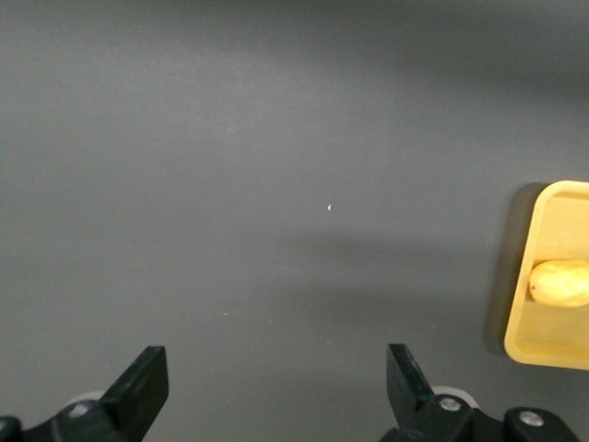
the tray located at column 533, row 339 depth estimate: 54.5 cm.
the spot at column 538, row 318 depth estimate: 53.8 cm.
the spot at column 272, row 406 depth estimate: 58.4 cm.
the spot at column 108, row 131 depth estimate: 51.8 cm.
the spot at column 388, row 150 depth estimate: 50.9 cm.
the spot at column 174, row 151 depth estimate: 52.0 cm.
